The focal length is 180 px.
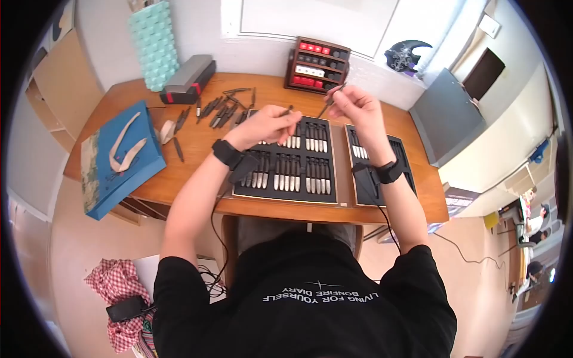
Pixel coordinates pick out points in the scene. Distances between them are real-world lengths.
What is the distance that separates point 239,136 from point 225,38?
0.446m

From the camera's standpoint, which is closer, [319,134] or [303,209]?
[303,209]

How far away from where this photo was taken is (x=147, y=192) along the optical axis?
1.120ft

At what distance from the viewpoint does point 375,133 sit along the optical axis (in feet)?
0.911

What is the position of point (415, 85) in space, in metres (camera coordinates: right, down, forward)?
(0.515, -0.378, 0.542)

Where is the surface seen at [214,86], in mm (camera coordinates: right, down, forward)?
(-247, -307, 522)

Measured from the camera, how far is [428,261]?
0.241 meters

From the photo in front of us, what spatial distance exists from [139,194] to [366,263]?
1.100m

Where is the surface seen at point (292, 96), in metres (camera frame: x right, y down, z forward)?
(0.014, -0.264, 0.554)

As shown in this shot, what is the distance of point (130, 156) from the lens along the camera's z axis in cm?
30.4

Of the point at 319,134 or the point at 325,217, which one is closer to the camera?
the point at 325,217

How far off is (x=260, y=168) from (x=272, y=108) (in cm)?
13.6

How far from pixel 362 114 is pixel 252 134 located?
19.1 centimetres

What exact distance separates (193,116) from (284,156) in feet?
0.950

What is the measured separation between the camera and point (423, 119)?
576 millimetres

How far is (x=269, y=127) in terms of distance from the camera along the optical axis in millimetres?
315

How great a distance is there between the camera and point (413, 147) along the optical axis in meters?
0.545

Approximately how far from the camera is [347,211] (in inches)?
15.97

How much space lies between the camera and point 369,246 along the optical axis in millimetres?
1052

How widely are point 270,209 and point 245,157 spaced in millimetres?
118
